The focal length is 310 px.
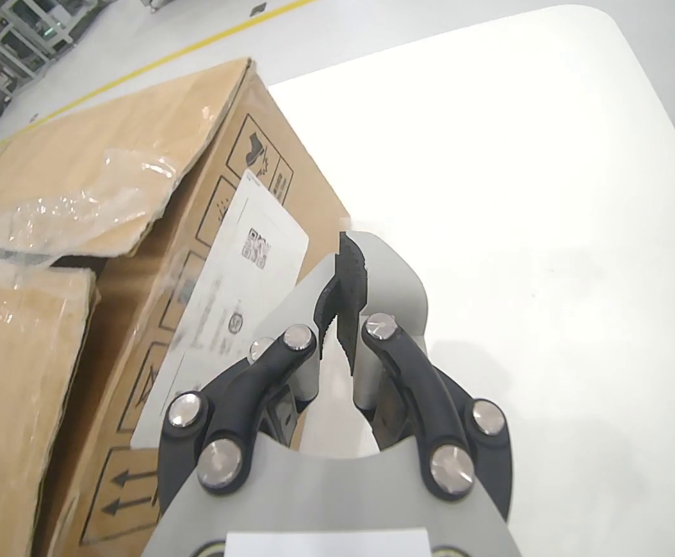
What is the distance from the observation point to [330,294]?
0.111 meters

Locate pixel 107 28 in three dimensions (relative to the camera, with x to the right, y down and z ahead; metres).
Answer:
(-2.550, -2.746, 3.024)

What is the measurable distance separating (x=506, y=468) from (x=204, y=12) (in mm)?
3188

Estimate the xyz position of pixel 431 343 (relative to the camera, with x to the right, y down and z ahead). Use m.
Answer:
(0.067, 0.047, 0.225)

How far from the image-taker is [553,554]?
0.160 meters

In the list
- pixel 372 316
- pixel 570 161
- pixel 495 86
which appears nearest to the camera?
pixel 372 316

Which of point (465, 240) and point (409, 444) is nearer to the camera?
point (409, 444)

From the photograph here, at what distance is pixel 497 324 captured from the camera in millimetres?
211

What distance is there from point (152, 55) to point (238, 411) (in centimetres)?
314.9

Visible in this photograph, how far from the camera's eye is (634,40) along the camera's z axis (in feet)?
2.782

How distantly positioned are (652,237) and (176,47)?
2.917 m

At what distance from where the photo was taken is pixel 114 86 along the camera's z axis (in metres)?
2.264

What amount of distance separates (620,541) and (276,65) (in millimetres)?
1946

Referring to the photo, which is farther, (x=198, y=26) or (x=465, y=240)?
(x=198, y=26)

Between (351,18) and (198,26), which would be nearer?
(351,18)

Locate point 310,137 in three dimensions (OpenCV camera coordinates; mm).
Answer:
(-34, -165, 349)

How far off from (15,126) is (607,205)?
15.907ft

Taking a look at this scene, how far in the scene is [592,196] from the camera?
0.212 meters

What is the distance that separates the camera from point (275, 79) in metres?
1.496

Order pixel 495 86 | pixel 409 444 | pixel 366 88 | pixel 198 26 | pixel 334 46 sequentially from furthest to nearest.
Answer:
1. pixel 198 26
2. pixel 334 46
3. pixel 366 88
4. pixel 495 86
5. pixel 409 444

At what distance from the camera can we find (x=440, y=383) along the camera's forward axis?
7.5 cm

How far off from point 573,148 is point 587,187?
0.039 meters

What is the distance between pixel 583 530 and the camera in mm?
158
